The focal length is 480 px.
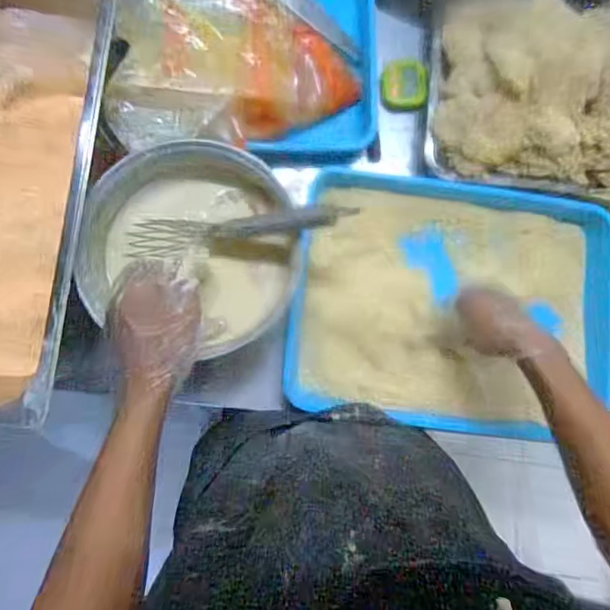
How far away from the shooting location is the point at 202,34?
1.816 feet

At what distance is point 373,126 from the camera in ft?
2.053

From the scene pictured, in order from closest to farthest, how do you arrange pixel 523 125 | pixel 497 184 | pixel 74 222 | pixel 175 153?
1. pixel 74 222
2. pixel 175 153
3. pixel 523 125
4. pixel 497 184

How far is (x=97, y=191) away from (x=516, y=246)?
525mm

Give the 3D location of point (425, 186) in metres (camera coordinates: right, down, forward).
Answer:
(0.162, -0.161, 0.624)

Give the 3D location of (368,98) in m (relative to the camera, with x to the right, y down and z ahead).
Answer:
(0.086, -0.283, 0.619)

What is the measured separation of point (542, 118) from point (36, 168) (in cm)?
62.4

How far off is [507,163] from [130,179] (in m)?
0.467

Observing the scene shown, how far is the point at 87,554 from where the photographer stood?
395 mm

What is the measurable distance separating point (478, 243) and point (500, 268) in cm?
4.5

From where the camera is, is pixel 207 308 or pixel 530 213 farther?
pixel 530 213

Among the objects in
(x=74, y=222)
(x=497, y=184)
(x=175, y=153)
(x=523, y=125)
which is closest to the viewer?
(x=74, y=222)

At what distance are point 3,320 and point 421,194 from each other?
1.773ft

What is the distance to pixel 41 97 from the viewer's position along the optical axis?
0.577 meters

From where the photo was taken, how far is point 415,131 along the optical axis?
632mm

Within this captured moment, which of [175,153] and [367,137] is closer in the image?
[175,153]

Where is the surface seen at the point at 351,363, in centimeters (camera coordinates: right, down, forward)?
(5.9, 7.1, 61.6)

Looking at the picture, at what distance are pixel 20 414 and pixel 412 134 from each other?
55.5 cm

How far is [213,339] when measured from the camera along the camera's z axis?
565 millimetres

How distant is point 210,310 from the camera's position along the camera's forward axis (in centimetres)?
56.0

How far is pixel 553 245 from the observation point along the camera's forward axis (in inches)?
24.89

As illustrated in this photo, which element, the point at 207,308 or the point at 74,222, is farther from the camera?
the point at 207,308

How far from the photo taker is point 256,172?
51.0 centimetres
